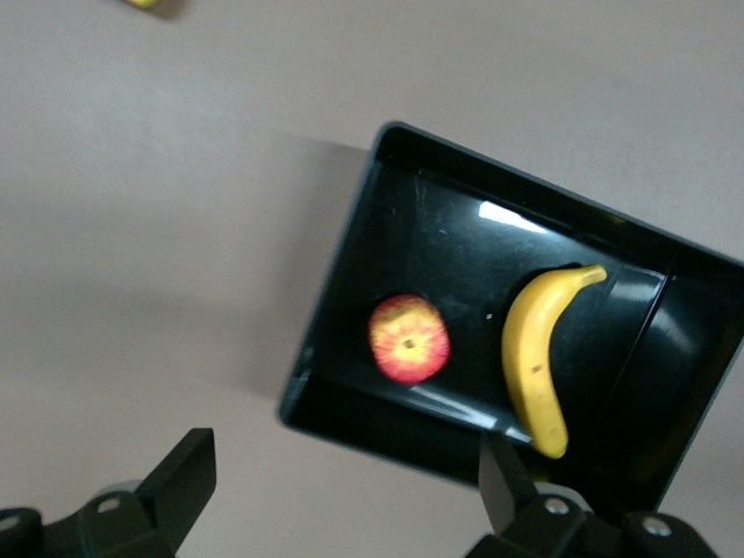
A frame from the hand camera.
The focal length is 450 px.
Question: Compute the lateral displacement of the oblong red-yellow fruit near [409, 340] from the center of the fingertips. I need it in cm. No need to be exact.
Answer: 4 centimetres to the right

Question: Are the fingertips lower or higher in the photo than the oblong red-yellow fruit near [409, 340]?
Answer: lower

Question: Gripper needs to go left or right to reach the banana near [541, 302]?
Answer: right

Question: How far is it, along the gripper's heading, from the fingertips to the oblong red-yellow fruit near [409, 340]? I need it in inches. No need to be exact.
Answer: 8 inches

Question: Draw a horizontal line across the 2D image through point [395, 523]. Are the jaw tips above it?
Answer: yes

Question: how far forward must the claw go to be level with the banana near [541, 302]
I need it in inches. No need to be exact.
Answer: 9 inches

